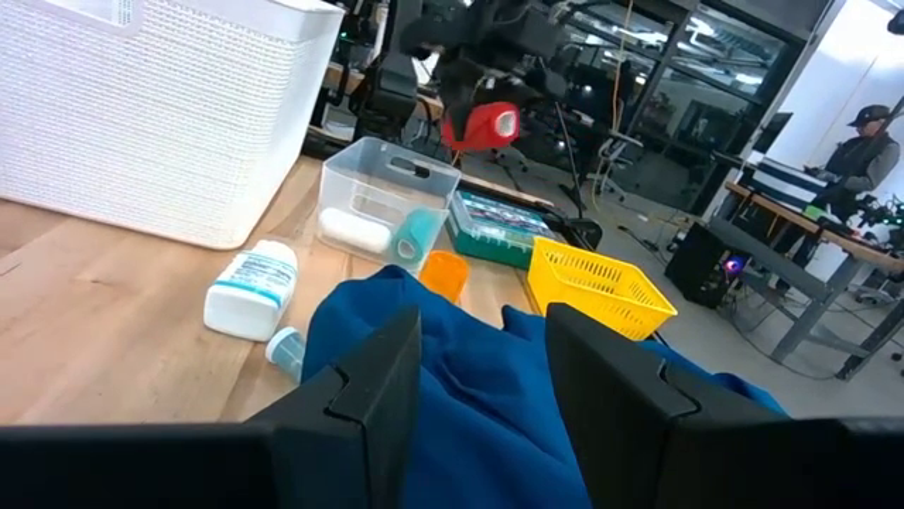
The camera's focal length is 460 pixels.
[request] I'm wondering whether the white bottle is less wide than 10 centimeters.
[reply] yes
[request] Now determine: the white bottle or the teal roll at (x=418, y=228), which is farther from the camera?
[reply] the teal roll
